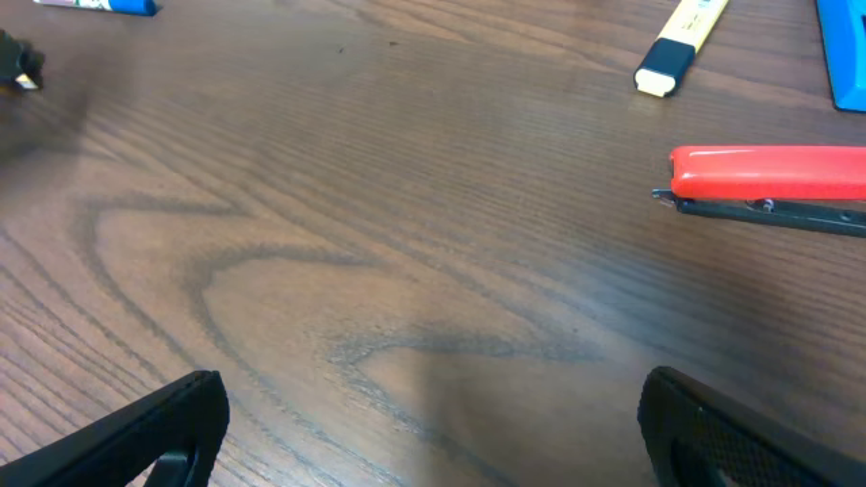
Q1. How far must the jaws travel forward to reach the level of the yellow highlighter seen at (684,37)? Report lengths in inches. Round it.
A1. Measured along the approach axis, the fingertips are short of the yellow highlighter seen at (684,37) by 9 in.

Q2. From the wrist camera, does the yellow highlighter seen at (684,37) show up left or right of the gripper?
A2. Relative to the end effector, the yellow highlighter seen at (684,37) falls on the right.

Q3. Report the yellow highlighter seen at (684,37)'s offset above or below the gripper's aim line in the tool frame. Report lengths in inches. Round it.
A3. In the gripper's frame, the vertical correction needed to align with the yellow highlighter seen at (684,37) is 3 in up.

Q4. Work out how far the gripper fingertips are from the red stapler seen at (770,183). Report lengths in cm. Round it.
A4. The gap between the jaw tips and the red stapler seen at (770,183) is about 18 cm.

